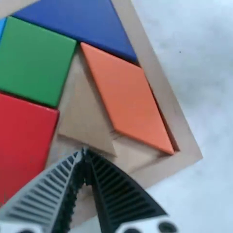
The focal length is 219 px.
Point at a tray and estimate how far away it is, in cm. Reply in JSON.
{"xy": [170, 114], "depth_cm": 12.1}
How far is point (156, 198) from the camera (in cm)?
12.8
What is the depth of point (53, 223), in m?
0.08
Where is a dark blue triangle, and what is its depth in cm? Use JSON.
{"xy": [78, 20], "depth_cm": 11.4}
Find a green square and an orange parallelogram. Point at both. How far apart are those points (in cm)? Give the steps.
Green square: pixel (31, 60), depth ≈ 11.3 cm
Orange parallelogram: pixel (128, 104), depth ≈ 11.7 cm
Gap across the image ≈ 5.5 cm
Depth gap = 11.7 - 11.3 = 0.4 cm
Total distance = √(gap across the image² + depth gap²) = √(5.5² + 0.4²) = 5.5 cm
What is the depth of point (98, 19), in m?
0.12
